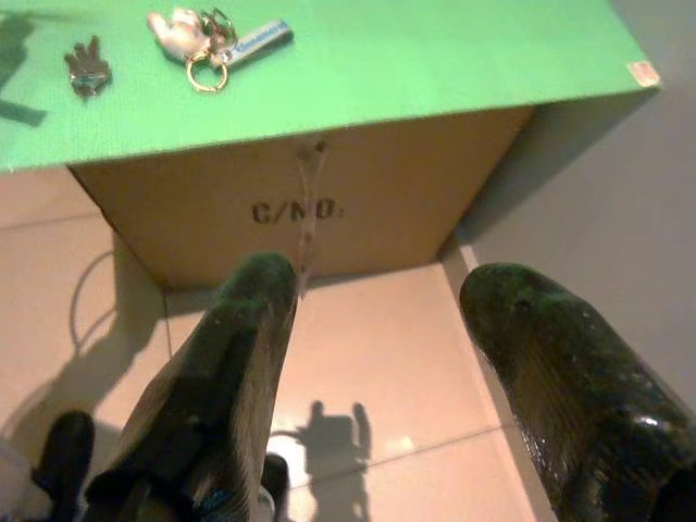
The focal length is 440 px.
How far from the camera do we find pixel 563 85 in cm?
34.1

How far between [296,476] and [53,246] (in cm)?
54.8

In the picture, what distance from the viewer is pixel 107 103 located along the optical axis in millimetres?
294

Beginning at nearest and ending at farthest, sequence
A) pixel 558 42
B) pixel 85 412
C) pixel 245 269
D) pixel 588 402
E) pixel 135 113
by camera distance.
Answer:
pixel 588 402, pixel 245 269, pixel 135 113, pixel 558 42, pixel 85 412

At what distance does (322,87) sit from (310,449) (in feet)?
1.793

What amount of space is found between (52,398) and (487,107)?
0.700 meters

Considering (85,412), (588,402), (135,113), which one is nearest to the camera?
(588,402)

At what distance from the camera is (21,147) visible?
27.5cm

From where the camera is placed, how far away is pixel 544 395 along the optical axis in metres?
0.071

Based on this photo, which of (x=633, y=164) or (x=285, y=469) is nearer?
(x=633, y=164)

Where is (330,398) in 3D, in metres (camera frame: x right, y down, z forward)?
(-0.024, 0.225, 0.699)

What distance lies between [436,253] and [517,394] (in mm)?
749

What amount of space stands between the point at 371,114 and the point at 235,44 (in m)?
0.110

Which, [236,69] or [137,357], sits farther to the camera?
[137,357]

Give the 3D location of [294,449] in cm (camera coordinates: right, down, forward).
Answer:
(-7.8, 29.4, 67.0)

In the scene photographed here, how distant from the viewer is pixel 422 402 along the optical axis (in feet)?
2.306

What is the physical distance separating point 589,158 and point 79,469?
752 mm

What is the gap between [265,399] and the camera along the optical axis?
0.251 ft

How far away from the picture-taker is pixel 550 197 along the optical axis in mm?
516

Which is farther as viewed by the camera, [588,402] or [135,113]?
[135,113]

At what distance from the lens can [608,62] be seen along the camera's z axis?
0.357 meters

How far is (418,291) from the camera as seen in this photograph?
2.577 ft

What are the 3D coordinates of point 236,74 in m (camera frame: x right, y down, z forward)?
(-0.077, -0.129, 0.314)
